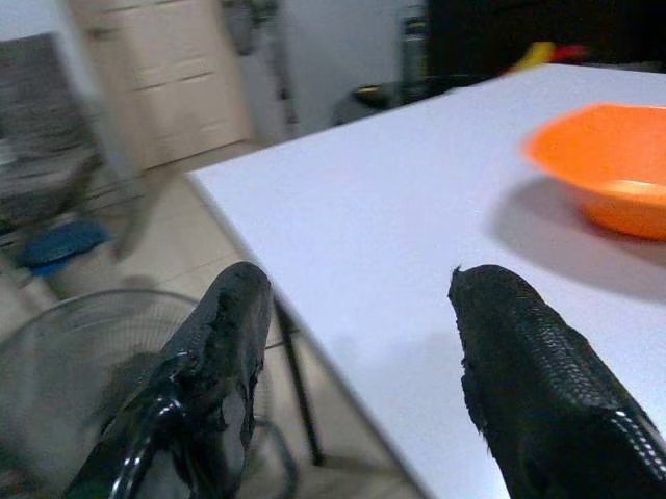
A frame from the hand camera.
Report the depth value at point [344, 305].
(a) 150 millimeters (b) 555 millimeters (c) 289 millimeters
c
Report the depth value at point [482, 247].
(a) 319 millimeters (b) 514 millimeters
a
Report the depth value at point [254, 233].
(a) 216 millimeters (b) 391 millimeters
b
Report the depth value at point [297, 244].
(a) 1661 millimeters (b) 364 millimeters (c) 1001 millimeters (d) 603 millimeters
b
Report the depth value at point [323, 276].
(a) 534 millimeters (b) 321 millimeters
b
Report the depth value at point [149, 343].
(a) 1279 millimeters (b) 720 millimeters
b
